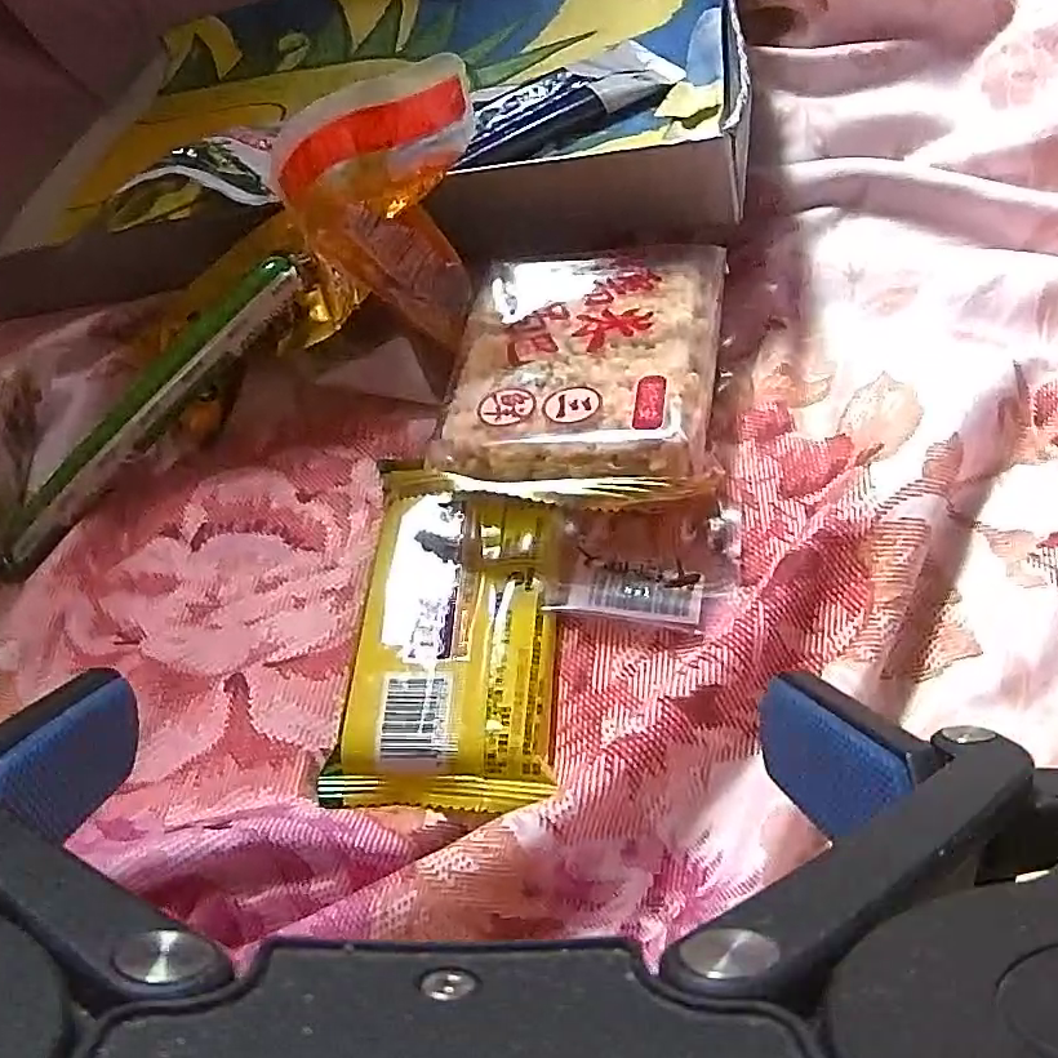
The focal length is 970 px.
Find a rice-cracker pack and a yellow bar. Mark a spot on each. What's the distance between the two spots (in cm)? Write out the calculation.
Rice-cracker pack: pixel (587, 370), depth ≈ 28.0 cm
Yellow bar: pixel (458, 654), depth ≈ 24.5 cm
Difference in the image plane ≈ 8.5 cm
Depth difference = 28.0 - 24.5 = 3.5 cm
Straight-line distance = √(difference in the image plane² + depth difference²) = √(8.5² + 3.5²) = 9.2 cm
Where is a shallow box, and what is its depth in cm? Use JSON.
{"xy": [568, 190], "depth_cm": 31.6}
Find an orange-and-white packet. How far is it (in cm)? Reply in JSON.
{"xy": [374, 138], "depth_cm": 28.0}
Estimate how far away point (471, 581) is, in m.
0.261
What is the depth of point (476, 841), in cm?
20.3
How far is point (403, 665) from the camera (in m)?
0.246
